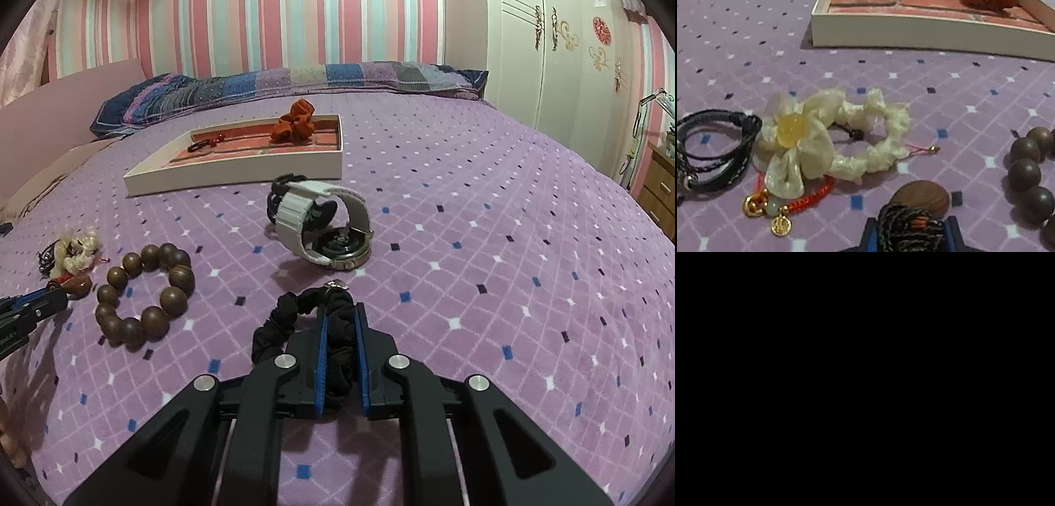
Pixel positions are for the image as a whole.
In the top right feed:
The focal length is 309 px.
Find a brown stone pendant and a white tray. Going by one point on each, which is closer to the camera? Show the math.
Brown stone pendant: pixel (921, 199), depth ~ 13.3 cm
White tray: pixel (949, 43), depth ~ 29.5 cm
Depths: 13.3 < 29.5
Closer: brown stone pendant
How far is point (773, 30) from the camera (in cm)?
31.2
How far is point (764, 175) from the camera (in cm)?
15.8
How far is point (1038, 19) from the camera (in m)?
0.439
